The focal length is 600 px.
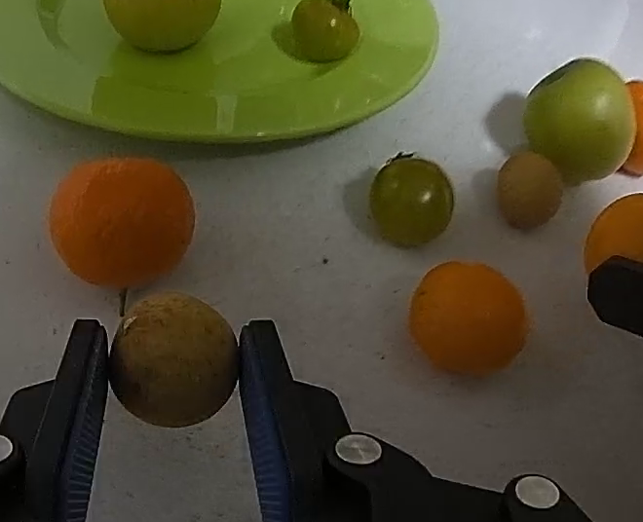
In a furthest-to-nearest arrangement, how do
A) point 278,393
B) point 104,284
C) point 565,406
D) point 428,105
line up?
point 428,105 → point 565,406 → point 104,284 → point 278,393

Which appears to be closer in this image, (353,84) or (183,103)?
(183,103)

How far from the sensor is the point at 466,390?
0.176m

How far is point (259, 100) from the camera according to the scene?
212 mm

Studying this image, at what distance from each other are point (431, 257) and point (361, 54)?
9.9cm

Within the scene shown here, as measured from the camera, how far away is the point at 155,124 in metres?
0.190

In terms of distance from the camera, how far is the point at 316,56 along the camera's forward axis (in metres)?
0.240

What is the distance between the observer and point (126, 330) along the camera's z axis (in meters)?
0.113

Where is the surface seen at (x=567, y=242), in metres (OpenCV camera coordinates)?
(0.097, -0.004, 0.221)

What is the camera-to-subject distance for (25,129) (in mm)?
202

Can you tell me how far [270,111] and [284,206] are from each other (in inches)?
1.37

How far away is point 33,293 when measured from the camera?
0.539ft

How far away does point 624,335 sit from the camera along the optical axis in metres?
0.200

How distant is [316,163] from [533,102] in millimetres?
93

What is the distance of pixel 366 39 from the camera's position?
255mm

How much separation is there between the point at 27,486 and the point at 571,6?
0.411 metres

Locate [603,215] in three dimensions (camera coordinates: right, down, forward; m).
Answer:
(0.085, -0.011, 0.165)

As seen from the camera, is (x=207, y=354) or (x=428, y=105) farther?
(x=428, y=105)

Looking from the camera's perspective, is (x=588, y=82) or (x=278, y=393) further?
(x=588, y=82)

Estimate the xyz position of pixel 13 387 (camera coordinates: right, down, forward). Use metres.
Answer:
(-0.082, 0.037, 0.146)

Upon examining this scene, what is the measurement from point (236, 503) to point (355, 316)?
0.221 ft

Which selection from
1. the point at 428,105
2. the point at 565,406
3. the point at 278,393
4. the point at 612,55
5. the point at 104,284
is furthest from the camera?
the point at 612,55

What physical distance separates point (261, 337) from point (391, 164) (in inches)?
3.98
